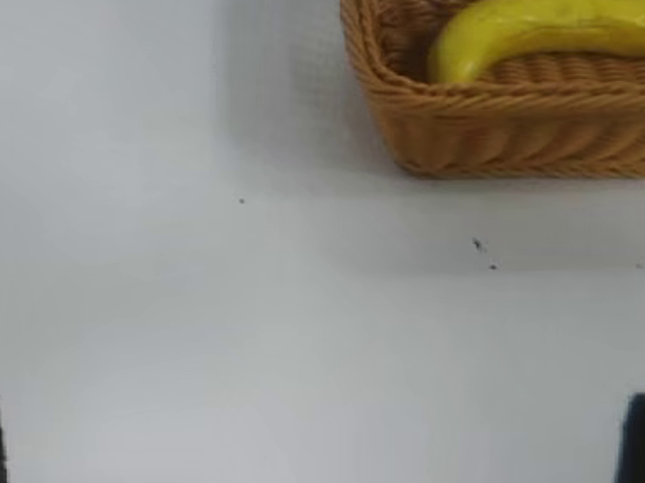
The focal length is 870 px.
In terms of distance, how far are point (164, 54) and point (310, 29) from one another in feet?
0.291

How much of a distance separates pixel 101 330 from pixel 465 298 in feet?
0.545

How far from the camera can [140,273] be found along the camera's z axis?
1.336 feet

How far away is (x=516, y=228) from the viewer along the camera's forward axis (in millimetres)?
432

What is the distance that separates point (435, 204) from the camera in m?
0.440

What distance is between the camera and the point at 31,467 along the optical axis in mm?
345

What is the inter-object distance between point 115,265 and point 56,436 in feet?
0.293

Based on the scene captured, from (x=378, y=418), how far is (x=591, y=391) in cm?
9.5

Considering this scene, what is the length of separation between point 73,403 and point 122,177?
0.425 feet

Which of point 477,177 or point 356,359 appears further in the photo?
point 477,177

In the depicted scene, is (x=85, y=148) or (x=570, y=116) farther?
(x=85, y=148)

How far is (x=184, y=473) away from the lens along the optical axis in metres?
0.345

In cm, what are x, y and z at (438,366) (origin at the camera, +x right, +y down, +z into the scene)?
(5.1, 5.5, 38.0)

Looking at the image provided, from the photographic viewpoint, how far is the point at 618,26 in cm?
48.2

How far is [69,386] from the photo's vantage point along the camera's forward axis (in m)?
0.369

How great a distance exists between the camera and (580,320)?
39.9cm

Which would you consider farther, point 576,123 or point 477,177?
point 477,177

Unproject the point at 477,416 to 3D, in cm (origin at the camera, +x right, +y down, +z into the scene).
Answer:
(6.5, 7.4, 36.5)

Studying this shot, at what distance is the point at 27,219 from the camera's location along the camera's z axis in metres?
0.426

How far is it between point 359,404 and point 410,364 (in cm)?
3.1

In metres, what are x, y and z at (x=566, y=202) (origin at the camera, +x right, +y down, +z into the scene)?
(0.124, -0.020, 0.444)
